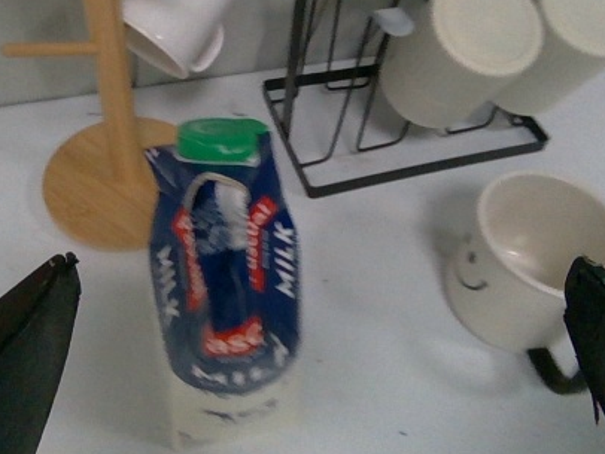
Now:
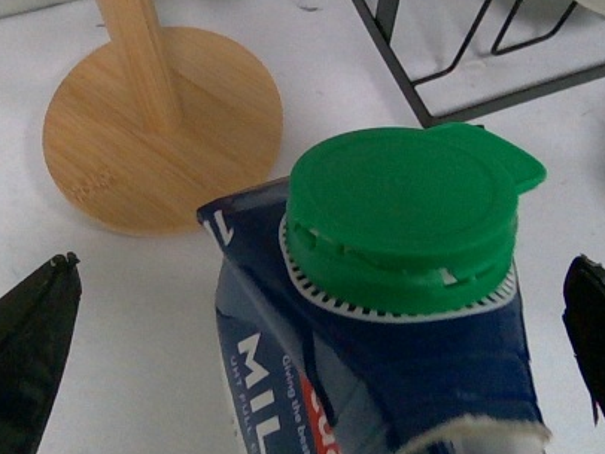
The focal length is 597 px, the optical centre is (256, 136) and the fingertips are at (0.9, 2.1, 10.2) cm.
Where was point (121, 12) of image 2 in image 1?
[111, 98]
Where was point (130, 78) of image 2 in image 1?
[111, 144]
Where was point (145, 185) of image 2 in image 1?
[111, 216]
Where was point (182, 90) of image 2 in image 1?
[143, 157]
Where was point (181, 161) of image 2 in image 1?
[137, 202]
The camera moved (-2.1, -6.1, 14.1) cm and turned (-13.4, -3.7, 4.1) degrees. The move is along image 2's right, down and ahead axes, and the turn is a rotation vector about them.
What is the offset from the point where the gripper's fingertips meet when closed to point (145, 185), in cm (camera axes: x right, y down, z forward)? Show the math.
In image 1: (111, 216)
Lens distortion: small
Without the rotation = (111, 216) rotated by (13.4, 3.7, -4.1) degrees = (153, 84)
Parallax in y = 84 - 185 = -101 px
Pixels from centre = 84 - 136 = -52 px
Depth = (focal length · move down - pixels from centre · move ahead) / parallax = (597 · (-6.1) - (-52) · 14.1) / (-101) = (-3641.7 - (-733.2)) / (-101) = -2908.5 / (-101) = 28.8 cm
Right of the camera = (x - centre x) · depth / focal length = (145 - 256) · 28.8 / 597 = -5.4 cm
Down from the camera = (y - centre y) · depth / focal length = (185 - 136) · 28.8 / 597 = 2.4 cm
From the fingertips = (right, down, depth) - fingertips = (-5.4, 2.4, 28.8) - (0.9, 2.1, 10.2) = (-6.3, 0.3, 18.6) cm
If I closed now, would that point be between the fingertips? no
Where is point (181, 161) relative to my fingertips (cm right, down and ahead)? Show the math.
In image 1: (137, 202)
Lens distortion: small
Without the rotation = (137, 202) rotated by (13.4, 3.7, -4.1) degrees = (177, 69)
Parallax in y = 69 - 161 = -92 px
Pixels from centre = 69 - 136 = -67 px
Depth = (focal length · move down - pixels from centre · move ahead) / parallax = (597 · (-6.1) - (-67) · 14.1) / (-92) = (-3641.7 - (-944.7)) / (-92) = -2697 / (-92) = 29.3 cm
Right of the camera = (x - centre x) · depth / focal length = (181 - 256) · 29.3 / 597 = -3.7 cm
Down from the camera = (y - centre y) · depth / focal length = (161 - 136) · 29.3 / 597 = 1.2 cm
From the fingertips = (right, down, depth) - fingertips = (-3.7, 1.2, 29.3) - (0.9, 2.1, 10.2) = (-4.6, -0.9, 19.1) cm
If I closed now, would that point be between the fingertips? no
